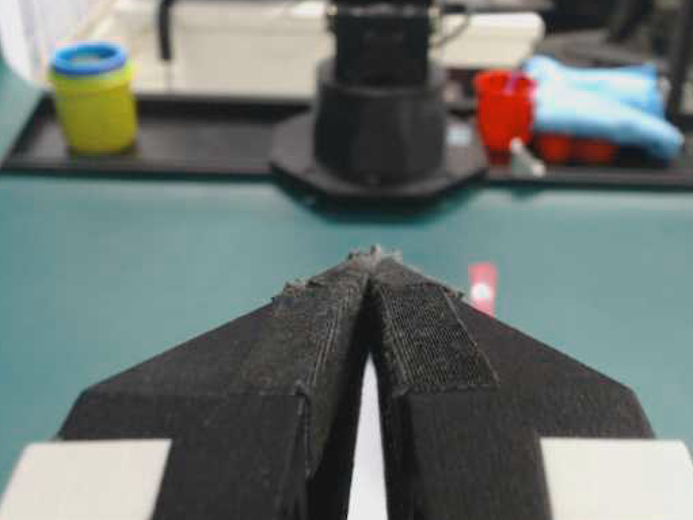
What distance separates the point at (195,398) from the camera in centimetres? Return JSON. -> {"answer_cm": 6.7}
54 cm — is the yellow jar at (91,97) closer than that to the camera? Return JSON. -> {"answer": false}
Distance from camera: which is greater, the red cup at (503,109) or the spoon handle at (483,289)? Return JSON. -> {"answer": "red cup"}
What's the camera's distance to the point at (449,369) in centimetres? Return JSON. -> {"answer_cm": 7.2}
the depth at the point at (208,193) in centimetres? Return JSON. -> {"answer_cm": 79.2}
